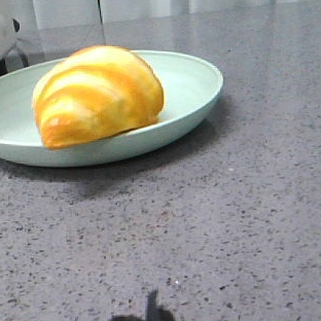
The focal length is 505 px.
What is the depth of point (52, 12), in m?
0.71
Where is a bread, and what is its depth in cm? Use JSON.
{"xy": [97, 93], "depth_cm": 28.2}
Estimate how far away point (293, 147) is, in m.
0.32
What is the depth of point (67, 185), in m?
0.31
